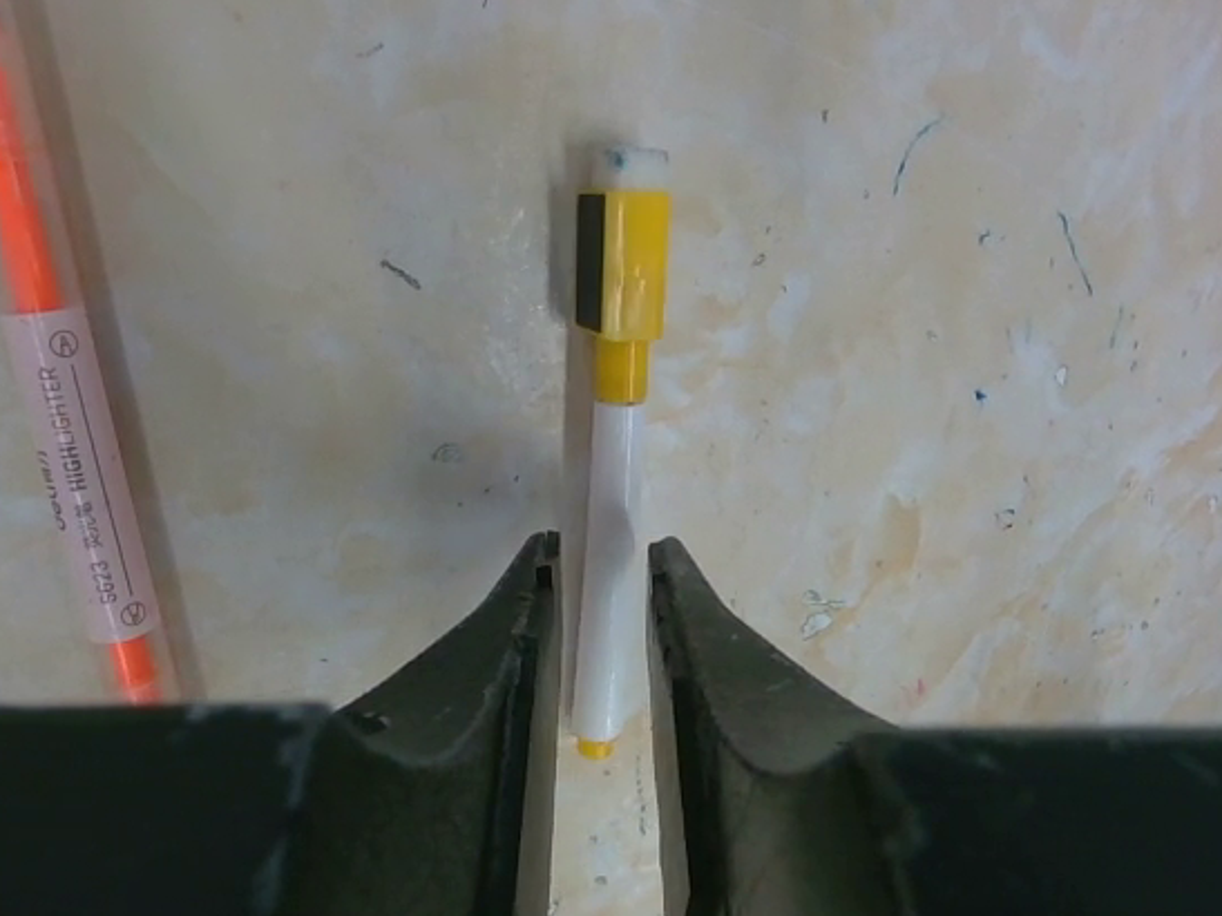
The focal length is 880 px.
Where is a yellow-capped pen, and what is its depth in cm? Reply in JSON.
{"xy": [624, 213], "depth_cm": 13.7}
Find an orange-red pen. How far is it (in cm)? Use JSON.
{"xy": [7, 173], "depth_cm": 10.9}
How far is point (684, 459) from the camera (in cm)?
16.9
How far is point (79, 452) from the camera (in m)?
0.121
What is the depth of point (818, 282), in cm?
17.1
